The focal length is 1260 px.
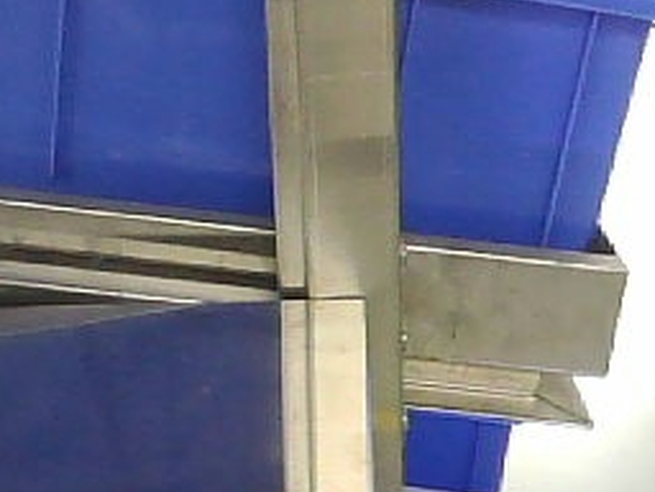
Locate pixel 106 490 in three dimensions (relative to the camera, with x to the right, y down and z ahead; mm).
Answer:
(-83, 92, 472)

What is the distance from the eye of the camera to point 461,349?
729 mm

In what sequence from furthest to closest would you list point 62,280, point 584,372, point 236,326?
point 584,372 → point 62,280 → point 236,326

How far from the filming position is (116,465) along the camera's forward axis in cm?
48.9

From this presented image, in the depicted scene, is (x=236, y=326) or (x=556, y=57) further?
(x=556, y=57)

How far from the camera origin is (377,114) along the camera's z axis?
0.625 m

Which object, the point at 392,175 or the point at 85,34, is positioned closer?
the point at 392,175

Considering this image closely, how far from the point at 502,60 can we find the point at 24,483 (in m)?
0.375

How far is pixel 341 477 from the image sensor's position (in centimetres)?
47.8

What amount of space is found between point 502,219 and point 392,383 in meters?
0.142

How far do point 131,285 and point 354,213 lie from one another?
0.133 metres

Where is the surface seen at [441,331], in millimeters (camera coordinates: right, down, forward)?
(65, 50, 727)

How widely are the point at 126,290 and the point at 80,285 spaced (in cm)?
2.5

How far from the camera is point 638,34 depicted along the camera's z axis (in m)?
0.709

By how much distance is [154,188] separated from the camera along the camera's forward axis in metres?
0.745

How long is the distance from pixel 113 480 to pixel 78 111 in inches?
12.14

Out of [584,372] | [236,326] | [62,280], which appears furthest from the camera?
[584,372]

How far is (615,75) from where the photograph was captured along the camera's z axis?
71.8 cm

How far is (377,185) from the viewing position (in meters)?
0.638

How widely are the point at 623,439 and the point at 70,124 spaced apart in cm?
158.7

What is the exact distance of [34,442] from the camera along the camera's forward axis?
0.512m

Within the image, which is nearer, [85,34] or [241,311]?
[241,311]

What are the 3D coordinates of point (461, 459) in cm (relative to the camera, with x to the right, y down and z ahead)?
(13.8, 22.2, 129.6)
